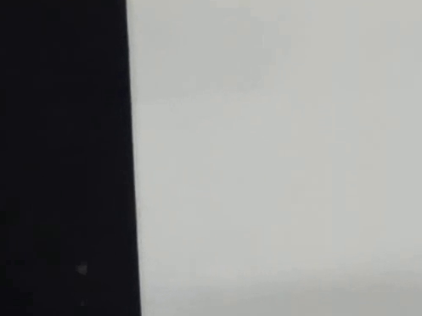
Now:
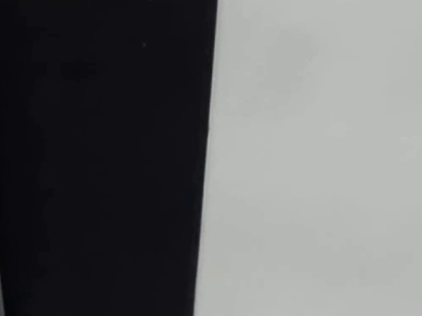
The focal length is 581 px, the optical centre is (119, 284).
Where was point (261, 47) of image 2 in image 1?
[178, 295]
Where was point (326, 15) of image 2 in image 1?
[227, 270]
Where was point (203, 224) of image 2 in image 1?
out of view
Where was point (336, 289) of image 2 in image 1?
out of view
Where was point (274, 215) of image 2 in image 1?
out of view
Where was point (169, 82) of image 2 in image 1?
out of view
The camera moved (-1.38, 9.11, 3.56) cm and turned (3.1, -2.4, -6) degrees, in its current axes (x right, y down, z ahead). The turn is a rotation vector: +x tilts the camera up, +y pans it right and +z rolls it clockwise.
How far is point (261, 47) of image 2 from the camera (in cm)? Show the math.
Same point in image 1: (178, 295)
Lens distortion: small
Without the rotation = (178, 295) rotated by (-3.1, 2.4, 6) degrees = (200, 334)
Parallax in y = 334 - 47 = 287 px
Pixels from centre = 334 - 284 = 50 px
Depth = (focal length * move down - pixels from centre * move ahead) / parallax = (581 * 9.11 - 50 * 3.56) / 287 = (5292.91 - 178) / 287 = 5114.91 / 287 = 17.8 cm
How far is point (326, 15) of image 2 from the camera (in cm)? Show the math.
Same point in image 1: (227, 270)
Lens distortion: small
Without the rotation = (227, 270) rotated by (-3.1, 2.4, 6) degrees = (252, 314)
Parallax in y = 314 - 15 = 299 px
Pixels from centre = 314 - 284 = 30 px
Depth = (focal length * move down - pixels from centre * move ahead) / parallax = (581 * 9.11 - 30 * 3.56) / 299 = (5292.91 - 106.8) / 299 = 5186.11 / 299 = 17.3 cm
